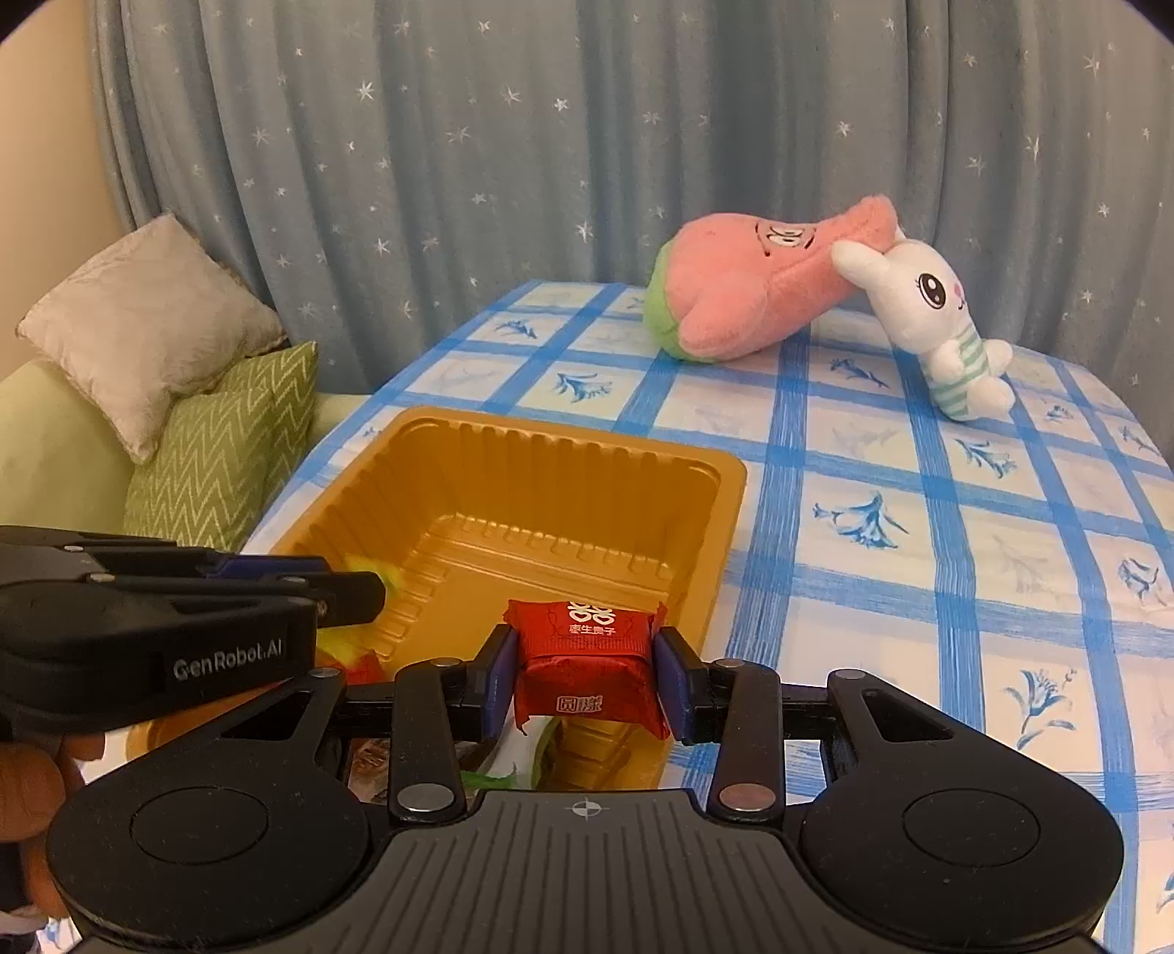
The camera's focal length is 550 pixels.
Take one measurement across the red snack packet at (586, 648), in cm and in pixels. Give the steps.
Real size ~ 2.9 cm
Edges: (584, 716), (588, 604)
Apparent size = sqrt((588 - 584)**2 + (716 - 604)**2) = 112 px
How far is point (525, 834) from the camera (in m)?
0.051
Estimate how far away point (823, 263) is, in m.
0.379
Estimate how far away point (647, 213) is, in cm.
62.9
